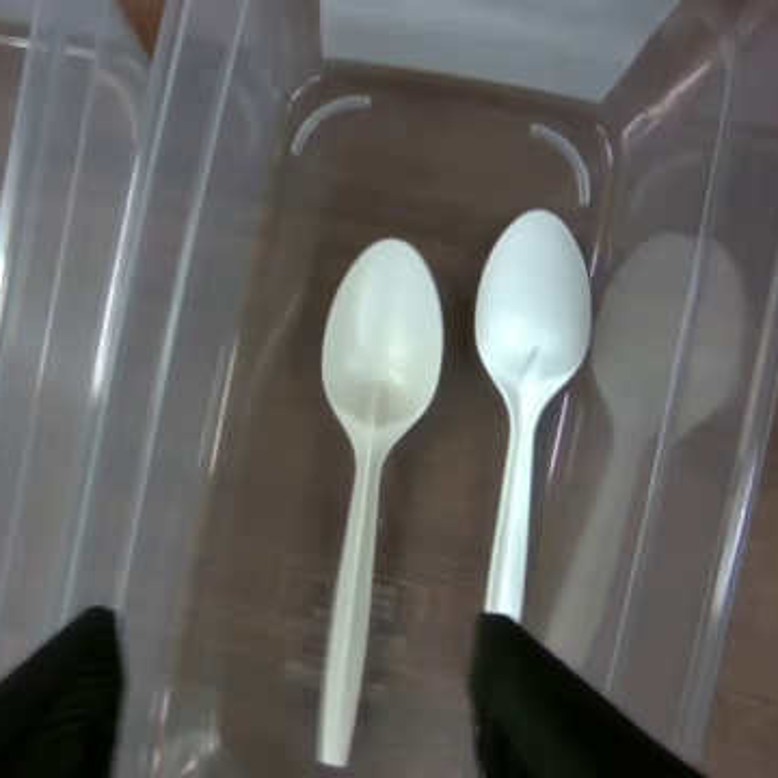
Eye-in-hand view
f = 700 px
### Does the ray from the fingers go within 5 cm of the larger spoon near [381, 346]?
yes

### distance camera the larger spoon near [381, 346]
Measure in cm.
I'd say 21.9 cm.

